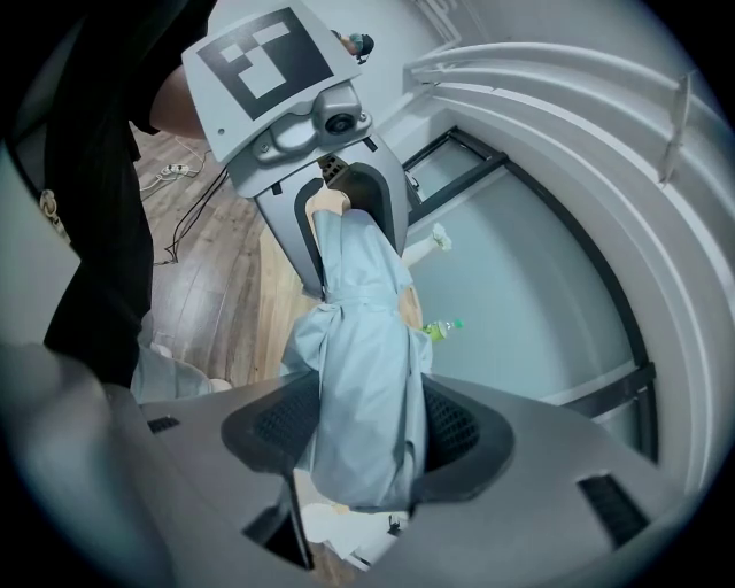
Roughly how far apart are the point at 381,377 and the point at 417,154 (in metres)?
2.397

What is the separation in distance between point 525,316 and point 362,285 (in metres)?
1.098

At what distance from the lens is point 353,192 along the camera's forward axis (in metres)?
0.153

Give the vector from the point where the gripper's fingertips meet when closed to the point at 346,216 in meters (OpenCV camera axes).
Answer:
(-0.013, -0.110, 0.025)

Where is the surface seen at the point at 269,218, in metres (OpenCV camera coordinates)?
(-0.069, -0.047, 0.103)

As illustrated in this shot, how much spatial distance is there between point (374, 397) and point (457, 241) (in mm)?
1378

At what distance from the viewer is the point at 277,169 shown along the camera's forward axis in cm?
9.2

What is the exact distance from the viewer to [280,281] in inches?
14.54

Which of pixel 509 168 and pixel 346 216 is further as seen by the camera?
pixel 509 168

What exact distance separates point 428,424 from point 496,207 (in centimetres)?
149.1

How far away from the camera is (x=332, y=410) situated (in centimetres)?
7.7

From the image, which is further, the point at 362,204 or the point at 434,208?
the point at 434,208

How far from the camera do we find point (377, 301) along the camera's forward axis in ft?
0.367

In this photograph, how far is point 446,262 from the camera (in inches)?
48.69

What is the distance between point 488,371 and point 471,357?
0.130 meters

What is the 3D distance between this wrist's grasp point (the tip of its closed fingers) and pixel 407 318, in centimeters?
65.7

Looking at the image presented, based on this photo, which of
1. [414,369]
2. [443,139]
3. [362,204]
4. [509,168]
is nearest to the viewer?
[414,369]

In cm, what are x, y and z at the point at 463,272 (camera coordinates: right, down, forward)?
(64.6, -10.6, 112.0)

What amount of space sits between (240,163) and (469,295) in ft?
3.987

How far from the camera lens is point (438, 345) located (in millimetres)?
1089

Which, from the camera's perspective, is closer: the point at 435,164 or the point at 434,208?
the point at 434,208

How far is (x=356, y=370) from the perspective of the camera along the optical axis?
8.8 centimetres

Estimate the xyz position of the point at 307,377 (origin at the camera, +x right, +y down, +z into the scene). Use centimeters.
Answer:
(-3.5, 5.0, 8.6)

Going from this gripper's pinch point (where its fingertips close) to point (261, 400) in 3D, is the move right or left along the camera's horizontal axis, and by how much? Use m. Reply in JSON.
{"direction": "left", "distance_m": 0.034}

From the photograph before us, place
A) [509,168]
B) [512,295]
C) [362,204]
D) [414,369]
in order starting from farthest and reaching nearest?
[509,168], [512,295], [362,204], [414,369]

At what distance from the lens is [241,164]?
0.082m

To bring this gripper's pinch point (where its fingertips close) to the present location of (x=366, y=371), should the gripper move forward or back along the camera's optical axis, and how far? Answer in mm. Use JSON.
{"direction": "back", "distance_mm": 20}
